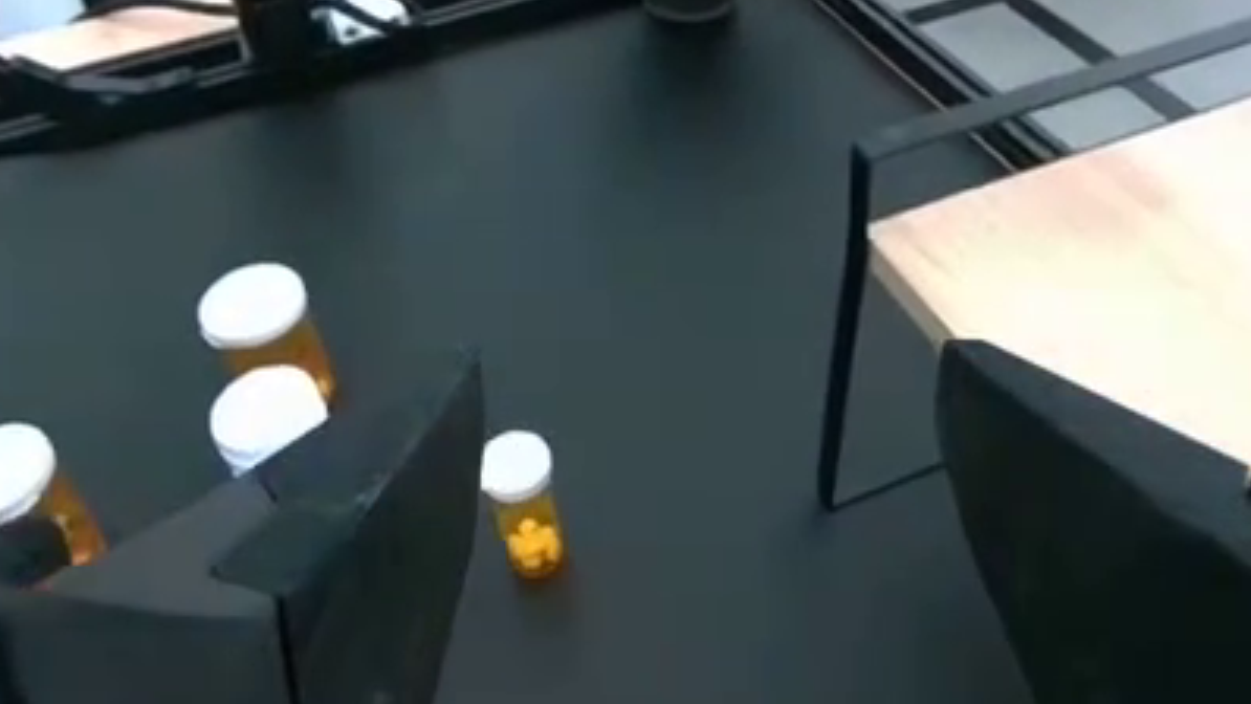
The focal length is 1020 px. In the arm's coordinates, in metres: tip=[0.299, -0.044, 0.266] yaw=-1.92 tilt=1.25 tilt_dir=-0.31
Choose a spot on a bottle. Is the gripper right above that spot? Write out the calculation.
Bottle: at (513, 454)
Going straight down, the gripper lands: below the image
Offset right in the image ≈ -0.071 m
Offset up in the image ≈ 0.158 m
Image right, in the arm's axes = (cos(yaw), sin(yaw)) = (cos(-1.92), sin(-1.92)) = (-0.342, -0.940)
Image up, in the arm's axes = (-sin(yaw), cos(yaw)) = (0.940, -0.342)
Move = offset right × image right + offset up × image up = -0.071 × (-0.342, -0.940) + 0.158 × (0.940, -0.342) = (0.173, 0.013) m
New position = tip + move = (0.299, -0.044) + (0.173, 0.013) = (0.472, -0.031) m
Distance to move = √(0.173² + 0.013²) = 0.173 m
Lined up (within 0.02 m)? 0.173 ≥ 0.02, so no
